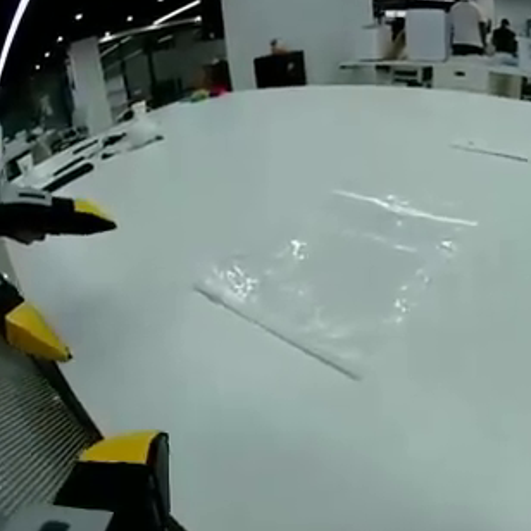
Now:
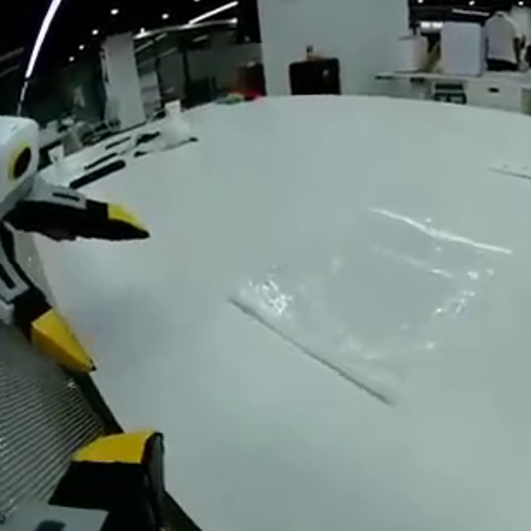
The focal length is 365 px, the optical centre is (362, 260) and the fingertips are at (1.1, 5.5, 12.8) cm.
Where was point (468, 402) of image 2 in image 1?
[438, 375]
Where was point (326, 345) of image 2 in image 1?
[292, 326]
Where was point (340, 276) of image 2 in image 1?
[306, 258]
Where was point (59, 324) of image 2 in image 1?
[33, 315]
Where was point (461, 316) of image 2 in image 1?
[427, 290]
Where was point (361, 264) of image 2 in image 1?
[326, 245]
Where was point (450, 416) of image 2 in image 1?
[421, 390]
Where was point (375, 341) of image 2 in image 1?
[343, 320]
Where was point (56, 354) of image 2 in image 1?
[31, 345]
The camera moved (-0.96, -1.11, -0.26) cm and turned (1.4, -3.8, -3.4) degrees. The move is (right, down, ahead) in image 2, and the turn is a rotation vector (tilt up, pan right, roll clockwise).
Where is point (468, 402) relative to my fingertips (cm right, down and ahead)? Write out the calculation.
Same point in image 1: (438, 375)
Lens distortion: too large to triangulate
Depth by eye ~ 20.8 cm
Right of the camera ~ 6.5 cm
Down from the camera ~ 8.8 cm
From the fingertips = (right, down, depth) - fingertips = (6.5, 8.8, 20.8) - (1.1, 5.5, 12.8) = (5.4, 3.3, 8.0) cm
Would the fingertips close on that exact spot? no
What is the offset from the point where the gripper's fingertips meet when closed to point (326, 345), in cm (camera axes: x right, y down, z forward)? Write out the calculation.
Same point in image 1: (292, 326)
Lens distortion: too large to triangulate
Depth by eye ~ 25.4 cm
Right of the camera ~ -2.6 cm
Down from the camera ~ 6.1 cm
From the fingertips = (right, down, depth) - fingertips = (-2.6, 6.1, 25.4) - (1.1, 5.5, 12.8) = (-3.7, 0.6, 12.6) cm
Would the fingertips close on that exact spot? no
